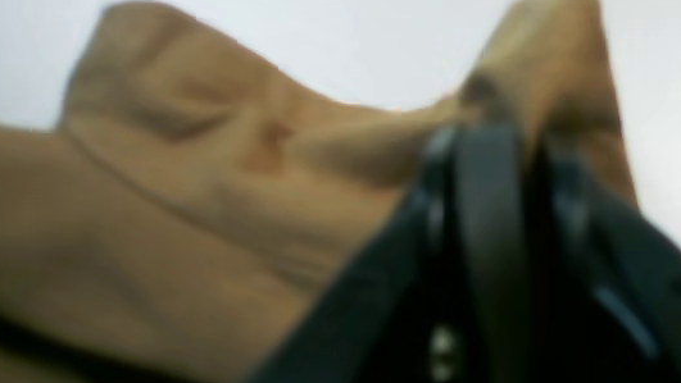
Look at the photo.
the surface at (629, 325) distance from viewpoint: 2.9 inches.
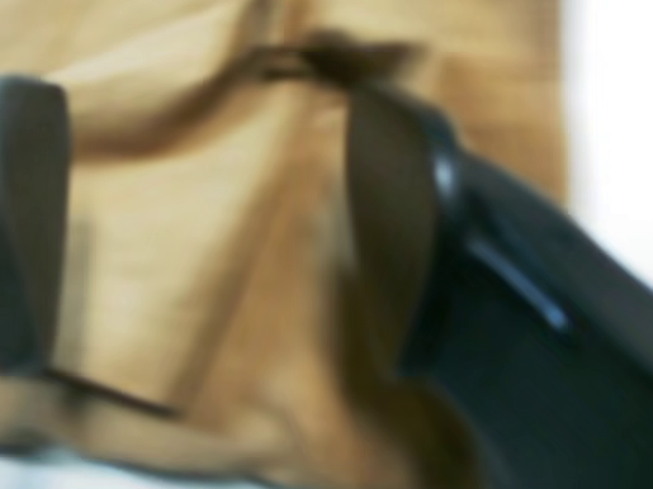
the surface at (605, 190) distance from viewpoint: 6.0 inches.
